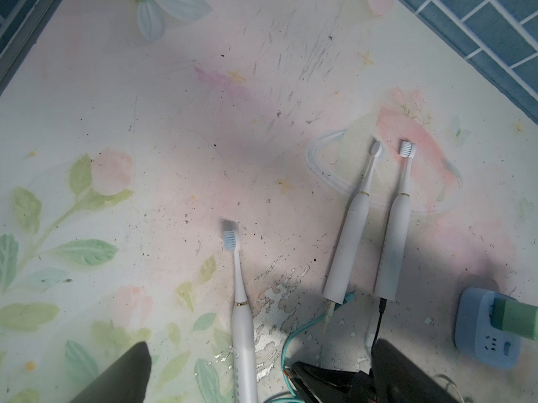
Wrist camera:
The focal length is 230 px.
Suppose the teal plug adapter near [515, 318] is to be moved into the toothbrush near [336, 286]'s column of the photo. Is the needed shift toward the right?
no
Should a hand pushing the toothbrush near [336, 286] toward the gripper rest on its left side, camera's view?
no
